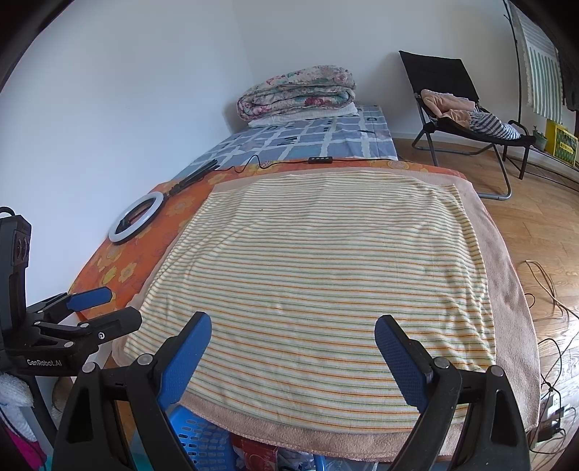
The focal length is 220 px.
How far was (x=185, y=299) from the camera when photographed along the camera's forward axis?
31.8 centimetres

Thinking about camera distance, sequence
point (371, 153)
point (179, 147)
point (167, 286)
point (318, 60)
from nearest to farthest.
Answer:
point (167, 286) < point (371, 153) < point (179, 147) < point (318, 60)

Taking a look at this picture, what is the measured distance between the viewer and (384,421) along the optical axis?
147mm

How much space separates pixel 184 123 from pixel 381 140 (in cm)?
98.2

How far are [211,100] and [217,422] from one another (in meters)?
1.53

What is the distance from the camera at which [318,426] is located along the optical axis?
0.16 m

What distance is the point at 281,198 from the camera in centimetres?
46.8

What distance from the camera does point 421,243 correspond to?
30.6cm

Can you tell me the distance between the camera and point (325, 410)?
0.17 m

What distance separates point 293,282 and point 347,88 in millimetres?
1230

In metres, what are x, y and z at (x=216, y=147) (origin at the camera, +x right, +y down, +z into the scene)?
(-0.449, -0.551, 1.252)

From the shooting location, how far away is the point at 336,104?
3.751ft

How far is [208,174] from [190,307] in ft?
1.88

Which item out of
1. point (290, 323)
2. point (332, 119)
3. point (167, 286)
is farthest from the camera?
point (332, 119)

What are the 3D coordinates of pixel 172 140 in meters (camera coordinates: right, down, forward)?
(-0.593, -0.494, 0.954)

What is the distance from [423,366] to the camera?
5.7cm

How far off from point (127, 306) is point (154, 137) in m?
0.85

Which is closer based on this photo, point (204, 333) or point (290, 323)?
point (204, 333)

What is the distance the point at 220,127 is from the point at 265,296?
135.0cm

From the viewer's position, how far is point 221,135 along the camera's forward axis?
131.6 centimetres

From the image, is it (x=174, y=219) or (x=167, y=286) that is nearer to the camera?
(x=167, y=286)

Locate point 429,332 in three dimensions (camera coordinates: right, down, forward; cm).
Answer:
(16.2, 10.8, 20.2)

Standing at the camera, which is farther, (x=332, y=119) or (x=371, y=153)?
(x=332, y=119)
